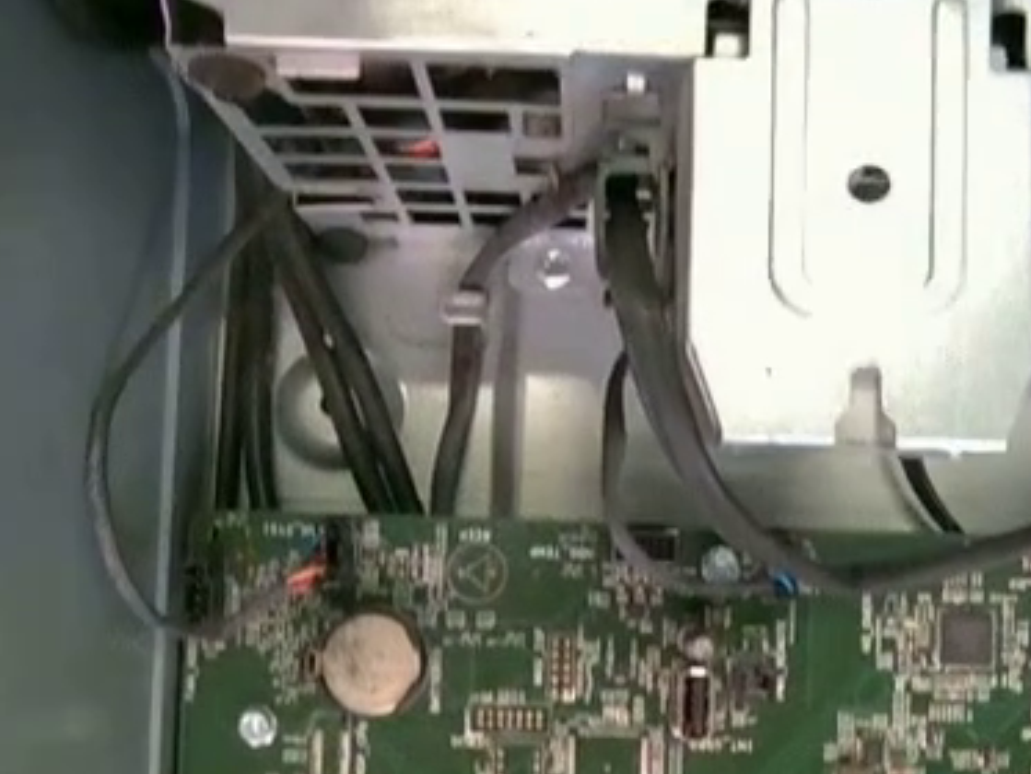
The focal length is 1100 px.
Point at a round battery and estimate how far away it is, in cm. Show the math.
Position in the image: (374, 656)
Endpoints: (347, 712), (396, 613)
Size in pixels = sqrt((396 - 347)**2 + (712 - 613)**2) = 110 px
True size ~ 2.2 cm
Distance from the camera = focal length * true size / size in pixels = 1100 * 2.2 / 110 = 22.0 cm
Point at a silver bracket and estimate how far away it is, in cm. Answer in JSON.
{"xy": [869, 200], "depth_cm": 14.9}
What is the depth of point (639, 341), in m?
0.157
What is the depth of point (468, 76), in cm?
16.1
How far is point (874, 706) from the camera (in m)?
0.227
